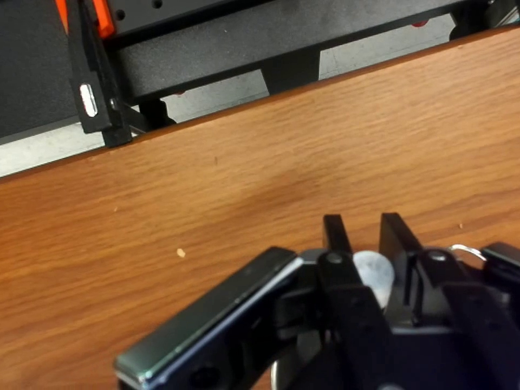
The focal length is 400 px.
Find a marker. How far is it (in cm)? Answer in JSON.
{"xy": [376, 273], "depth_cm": 14.9}
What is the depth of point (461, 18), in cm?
27.5
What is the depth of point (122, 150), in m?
0.231
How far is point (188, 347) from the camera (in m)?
0.087
